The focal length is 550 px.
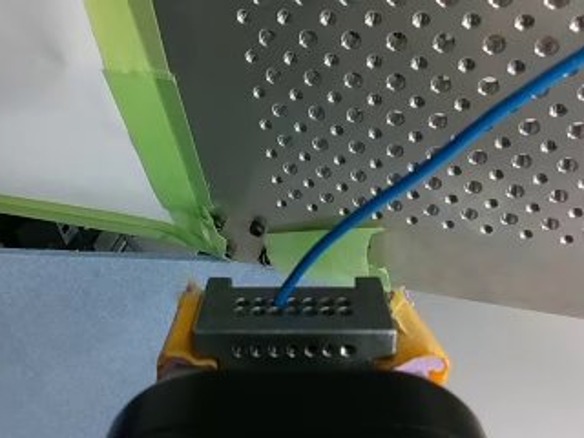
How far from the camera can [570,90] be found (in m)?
0.236

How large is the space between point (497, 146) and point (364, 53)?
0.079 m

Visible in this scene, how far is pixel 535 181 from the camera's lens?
27.5 centimetres

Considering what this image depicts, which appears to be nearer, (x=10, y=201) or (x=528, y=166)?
(x=528, y=166)

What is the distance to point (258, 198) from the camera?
0.346 meters

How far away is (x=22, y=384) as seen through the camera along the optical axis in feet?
1.804

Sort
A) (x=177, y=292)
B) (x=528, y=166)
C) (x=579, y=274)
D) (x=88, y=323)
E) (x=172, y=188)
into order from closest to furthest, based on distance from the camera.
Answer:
(x=528, y=166), (x=579, y=274), (x=172, y=188), (x=177, y=292), (x=88, y=323)

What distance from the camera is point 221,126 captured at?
312mm

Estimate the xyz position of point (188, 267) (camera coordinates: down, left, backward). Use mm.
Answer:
(37, 78, -413)

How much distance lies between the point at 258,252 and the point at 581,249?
20.0 centimetres

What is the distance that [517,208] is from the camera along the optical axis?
28.9cm

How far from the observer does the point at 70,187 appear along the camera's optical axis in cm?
40.6

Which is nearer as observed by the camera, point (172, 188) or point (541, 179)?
point (541, 179)

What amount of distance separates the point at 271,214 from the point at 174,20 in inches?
5.23

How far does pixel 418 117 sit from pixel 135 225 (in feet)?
0.800

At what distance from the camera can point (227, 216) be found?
369 mm

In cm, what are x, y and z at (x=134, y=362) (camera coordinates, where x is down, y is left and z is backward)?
(13.2, 14.6, -50.2)
